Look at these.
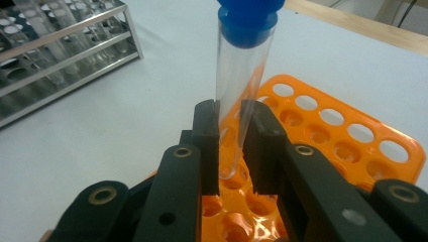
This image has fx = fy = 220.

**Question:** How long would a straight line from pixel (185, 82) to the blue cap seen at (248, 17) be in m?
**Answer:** About 0.229 m

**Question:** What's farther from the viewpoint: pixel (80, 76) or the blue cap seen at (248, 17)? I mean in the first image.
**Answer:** Pixel (80, 76)

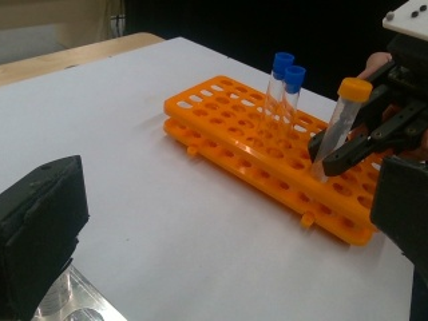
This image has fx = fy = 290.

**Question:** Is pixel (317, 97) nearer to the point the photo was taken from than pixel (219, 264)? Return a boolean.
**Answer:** False

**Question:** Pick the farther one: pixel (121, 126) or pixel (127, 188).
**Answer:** Pixel (121, 126)

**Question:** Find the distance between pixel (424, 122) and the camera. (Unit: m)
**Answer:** About 0.231 m

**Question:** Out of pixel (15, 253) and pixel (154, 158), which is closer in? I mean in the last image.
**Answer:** Pixel (15, 253)

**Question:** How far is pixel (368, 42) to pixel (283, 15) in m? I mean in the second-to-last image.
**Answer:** About 0.137 m

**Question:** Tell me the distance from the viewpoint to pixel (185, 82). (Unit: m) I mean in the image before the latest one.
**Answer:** About 0.272 m

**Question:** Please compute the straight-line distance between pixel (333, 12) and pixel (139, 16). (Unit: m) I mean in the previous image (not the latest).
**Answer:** About 0.358 m

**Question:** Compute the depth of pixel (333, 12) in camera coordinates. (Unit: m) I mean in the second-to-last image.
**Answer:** About 0.408 m

